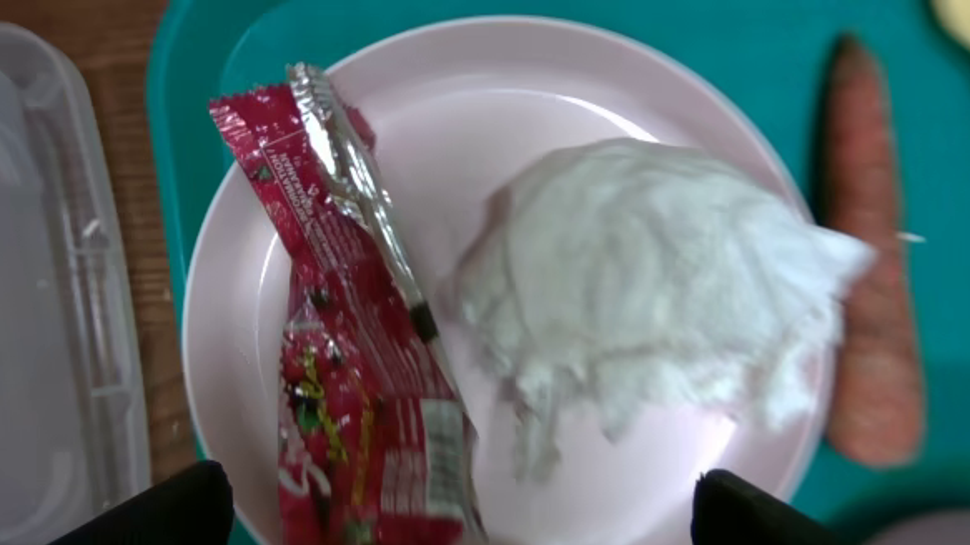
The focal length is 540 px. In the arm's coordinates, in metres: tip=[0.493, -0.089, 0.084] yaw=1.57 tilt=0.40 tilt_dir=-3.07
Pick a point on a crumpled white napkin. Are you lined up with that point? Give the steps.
Crumpled white napkin: at (646, 299)
Going straight down, the gripper lands at: (465, 414)
Gap right in the image ≈ 0.047 m
Gap up in the image ≈ 0.032 m
Image right, in the arm's axes = (cos(yaw), sin(yaw)) = (cos(1.57), sin(1.57)) = (0.001, 1.000)
Image up, in the arm's axes = (-sin(yaw), cos(yaw)) = (-1.000, 0.001)
Move = gap right · image right + gap up · image up = 0.047 · (0.001, 1.000) + 0.032 · (-1.000, 0.001) = (-0.032, 0.047) m
Goal = tip + move = (0.493, -0.089) + (-0.032, 0.047) = (0.461, -0.042) m
Distance to move = √((-0.032)² + 0.047²) = 0.057 m
Lined up (within 0.02 m)? 0.057 ≥ 0.02, so no
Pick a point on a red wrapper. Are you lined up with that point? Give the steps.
Red wrapper: at (346, 382)
Going straight down, the gripper lands at: (465, 414)
Gap right in the image ≈ -0.035 m
Gap up in the image ≈ 0.006 m
Image right, in the arm's axes = (cos(yaw), sin(yaw)) = (cos(1.57), sin(1.57)) = (0.001, 1.000)
Image up, in the arm's axes = (-sin(yaw), cos(yaw)) = (-1.000, 0.001)
Move = gap right · image right + gap up · image up = -0.035 · (0.001, 1.000) + 0.006 · (-1.000, 0.001) = (-0.006, -0.035) m
Goal = tip + move = (0.493, -0.089) + (-0.006, -0.035) = (0.487, -0.124) m
Distance to move = √((-0.006)² + (-0.035)²) = 0.036 m
Lined up (within 0.02 m)? 0.036 ≥ 0.02, so no
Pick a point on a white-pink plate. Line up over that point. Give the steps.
White-pink plate: at (598, 83)
Going straight down, the gripper lands at: (465, 414)
Gap right in the image ≈ 0.037 m
Gap up in the image ≈ 0.093 m
Image right, in the arm's axes = (cos(yaw), sin(yaw)) = (cos(1.57), sin(1.57)) = (0.001, 1.000)
Image up, in the arm's axes = (-sin(yaw), cos(yaw)) = (-1.000, 0.001)
Move = gap right · image right + gap up · image up = 0.037 · (0.001, 1.000) + 0.093 · (-1.000, 0.001) = (-0.093, 0.037) m
Goal = tip + move = (0.493, -0.089) + (-0.093, 0.037) = (0.400, -0.052) m
Distance to move = √((-0.093)² + 0.037²) = 0.100 m
Lined up to begin with (within 0.02 m)? 0.100 ≥ 0.02, so no
